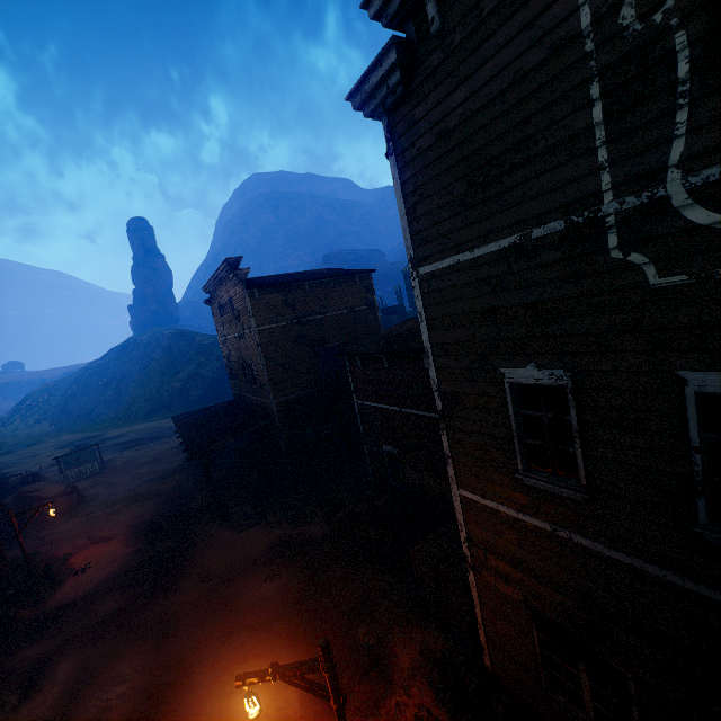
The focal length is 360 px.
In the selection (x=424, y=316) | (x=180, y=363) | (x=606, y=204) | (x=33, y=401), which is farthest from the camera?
(x=33, y=401)

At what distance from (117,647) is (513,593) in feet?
41.1

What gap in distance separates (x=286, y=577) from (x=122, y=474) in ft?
77.3

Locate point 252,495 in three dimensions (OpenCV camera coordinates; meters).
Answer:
(-5.62, 7.04, 18.84)

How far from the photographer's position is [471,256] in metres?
5.12

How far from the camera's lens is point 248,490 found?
18.7m

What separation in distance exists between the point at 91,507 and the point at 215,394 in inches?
1339

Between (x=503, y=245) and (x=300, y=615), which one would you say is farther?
(x=300, y=615)

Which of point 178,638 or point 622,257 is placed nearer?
point 622,257

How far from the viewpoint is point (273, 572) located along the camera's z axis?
13.3 metres

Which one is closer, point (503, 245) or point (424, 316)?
point (503, 245)

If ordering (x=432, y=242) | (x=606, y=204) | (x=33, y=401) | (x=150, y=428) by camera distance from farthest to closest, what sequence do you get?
(x=33, y=401) > (x=150, y=428) > (x=432, y=242) > (x=606, y=204)

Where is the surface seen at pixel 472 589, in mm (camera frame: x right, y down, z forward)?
(2157, 4412, 6938)

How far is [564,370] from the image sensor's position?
14.3 ft

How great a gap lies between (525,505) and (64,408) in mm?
85710

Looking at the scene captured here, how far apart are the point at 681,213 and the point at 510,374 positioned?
2.49 meters

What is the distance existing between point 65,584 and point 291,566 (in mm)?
10369

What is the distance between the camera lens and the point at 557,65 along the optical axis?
146 inches

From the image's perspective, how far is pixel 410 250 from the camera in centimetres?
613

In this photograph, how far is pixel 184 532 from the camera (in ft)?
58.1

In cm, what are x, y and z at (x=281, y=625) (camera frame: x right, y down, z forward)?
(-238, 794, 1079)

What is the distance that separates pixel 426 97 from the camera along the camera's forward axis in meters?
5.15

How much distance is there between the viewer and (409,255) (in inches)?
243
